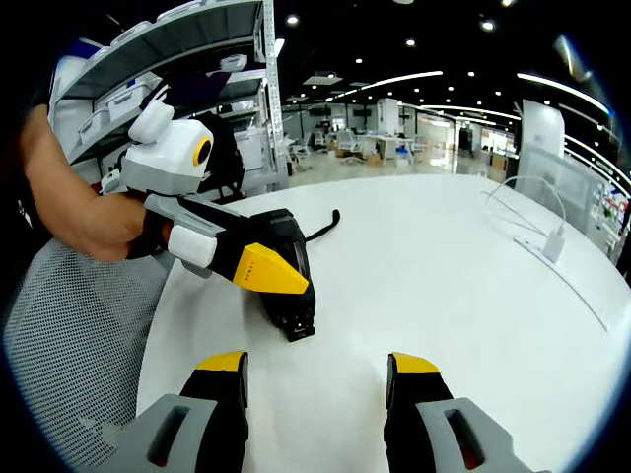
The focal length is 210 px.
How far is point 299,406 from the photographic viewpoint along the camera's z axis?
11.5 centimetres

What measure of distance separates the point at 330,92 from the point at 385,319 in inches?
240.17

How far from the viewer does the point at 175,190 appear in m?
0.136

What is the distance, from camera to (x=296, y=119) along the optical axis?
4732 millimetres

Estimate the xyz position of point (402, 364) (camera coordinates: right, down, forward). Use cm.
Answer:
(4.3, 5.6, 8.8)

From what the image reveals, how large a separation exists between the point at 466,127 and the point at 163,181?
6508mm

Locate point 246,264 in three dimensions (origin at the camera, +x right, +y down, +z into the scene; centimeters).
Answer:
(-4.6, 0.8, 13.0)

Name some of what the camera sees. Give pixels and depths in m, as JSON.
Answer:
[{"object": "case", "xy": [286, 317], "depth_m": 0.164}]

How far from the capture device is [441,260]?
0.235 metres

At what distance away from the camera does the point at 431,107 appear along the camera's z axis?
403.2 centimetres

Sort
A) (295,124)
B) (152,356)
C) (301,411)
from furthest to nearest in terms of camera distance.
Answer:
1. (295,124)
2. (152,356)
3. (301,411)

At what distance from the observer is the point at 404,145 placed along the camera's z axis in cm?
395.2

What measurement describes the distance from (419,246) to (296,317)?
198 millimetres

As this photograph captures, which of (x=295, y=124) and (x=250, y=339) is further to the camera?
(x=295, y=124)

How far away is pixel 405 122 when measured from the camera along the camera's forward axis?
14.194ft

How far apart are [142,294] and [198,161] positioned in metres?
0.196

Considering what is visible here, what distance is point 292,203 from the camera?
0.434 metres

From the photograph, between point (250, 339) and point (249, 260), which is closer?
point (249, 260)
